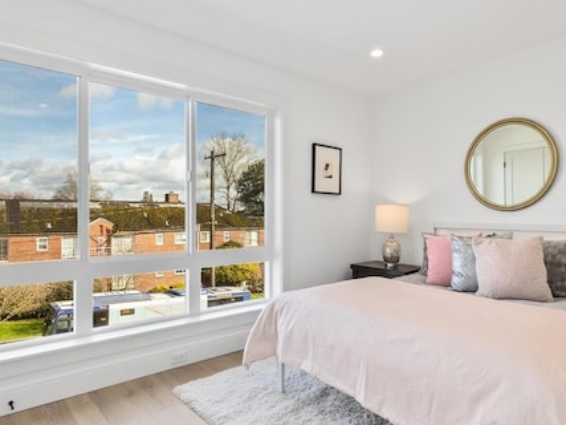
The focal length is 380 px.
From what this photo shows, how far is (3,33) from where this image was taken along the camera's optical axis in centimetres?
215

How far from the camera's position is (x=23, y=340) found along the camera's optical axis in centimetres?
237

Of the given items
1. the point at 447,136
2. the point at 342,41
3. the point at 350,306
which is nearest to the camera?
the point at 350,306

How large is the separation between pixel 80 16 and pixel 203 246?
6.28ft

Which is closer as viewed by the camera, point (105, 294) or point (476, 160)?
point (105, 294)

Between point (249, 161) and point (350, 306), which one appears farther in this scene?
point (249, 161)

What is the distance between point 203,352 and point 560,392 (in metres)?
2.41

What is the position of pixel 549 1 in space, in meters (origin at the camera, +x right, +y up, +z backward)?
(1.74, 1.38, -2.67)

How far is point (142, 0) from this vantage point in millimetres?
2465

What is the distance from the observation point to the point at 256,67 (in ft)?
11.4

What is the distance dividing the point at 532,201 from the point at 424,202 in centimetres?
96

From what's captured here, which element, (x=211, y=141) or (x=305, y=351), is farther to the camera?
(x=211, y=141)

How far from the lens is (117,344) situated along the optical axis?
8.64 feet

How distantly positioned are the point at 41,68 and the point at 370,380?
2736mm

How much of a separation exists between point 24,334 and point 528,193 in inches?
157

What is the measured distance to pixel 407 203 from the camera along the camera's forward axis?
4235 mm

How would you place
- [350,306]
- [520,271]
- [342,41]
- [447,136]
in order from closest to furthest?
[350,306]
[520,271]
[342,41]
[447,136]

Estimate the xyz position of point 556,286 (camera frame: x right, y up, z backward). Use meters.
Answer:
(1.84, -0.50, -2.75)

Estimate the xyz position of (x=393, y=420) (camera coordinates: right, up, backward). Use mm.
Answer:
(491, -941, -1773)

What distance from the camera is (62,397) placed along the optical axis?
237cm

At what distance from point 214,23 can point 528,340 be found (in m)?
2.69

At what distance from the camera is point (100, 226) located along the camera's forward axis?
2687mm

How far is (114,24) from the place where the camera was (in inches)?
103
